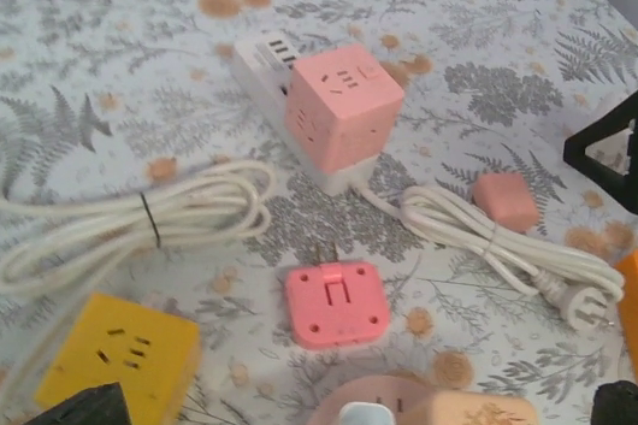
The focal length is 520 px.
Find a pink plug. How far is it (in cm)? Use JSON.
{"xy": [338, 307], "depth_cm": 34.3}
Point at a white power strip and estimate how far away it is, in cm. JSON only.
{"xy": [264, 52], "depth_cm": 44.2}
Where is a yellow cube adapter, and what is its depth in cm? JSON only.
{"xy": [129, 346], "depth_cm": 26.0}
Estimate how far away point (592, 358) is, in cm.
38.1
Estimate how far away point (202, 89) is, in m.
0.446
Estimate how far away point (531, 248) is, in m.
0.375
